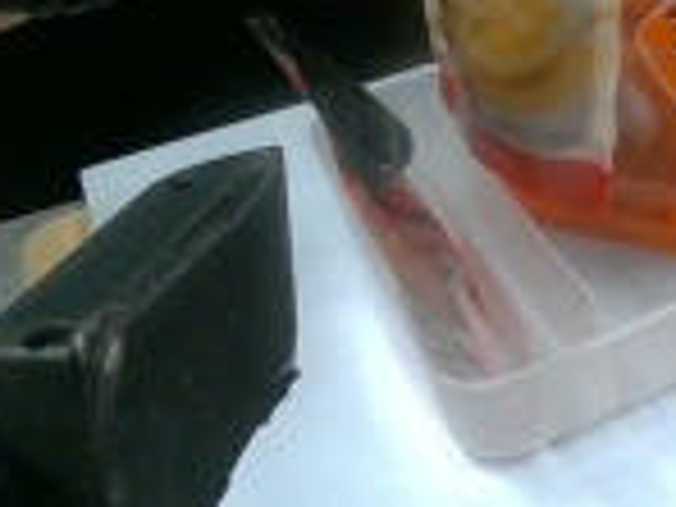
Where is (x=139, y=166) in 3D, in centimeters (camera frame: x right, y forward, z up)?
(-10.7, 59.7, 5.0)

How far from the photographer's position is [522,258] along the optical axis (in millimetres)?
453

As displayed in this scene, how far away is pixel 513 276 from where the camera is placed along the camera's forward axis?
44.7 cm

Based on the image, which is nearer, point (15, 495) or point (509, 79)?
point (15, 495)

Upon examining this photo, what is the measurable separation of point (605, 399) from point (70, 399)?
319mm

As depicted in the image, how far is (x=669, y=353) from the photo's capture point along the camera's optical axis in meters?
0.353

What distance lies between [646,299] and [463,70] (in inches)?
6.22

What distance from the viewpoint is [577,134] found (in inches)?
11.49

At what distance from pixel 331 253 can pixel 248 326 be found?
1.340ft

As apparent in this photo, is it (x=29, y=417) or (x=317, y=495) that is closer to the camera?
(x=29, y=417)

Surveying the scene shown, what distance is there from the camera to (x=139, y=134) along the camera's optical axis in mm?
1594

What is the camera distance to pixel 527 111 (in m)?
0.300

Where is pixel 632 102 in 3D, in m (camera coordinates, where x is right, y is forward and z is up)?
(0.124, 0.405, 0.063)

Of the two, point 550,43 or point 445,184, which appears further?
point 445,184

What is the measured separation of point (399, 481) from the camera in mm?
376

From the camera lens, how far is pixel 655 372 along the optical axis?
0.358 metres

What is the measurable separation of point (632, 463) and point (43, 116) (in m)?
1.330

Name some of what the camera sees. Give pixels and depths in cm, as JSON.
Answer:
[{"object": "spouted drink pouch", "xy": [522, 6], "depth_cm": 28.2}]
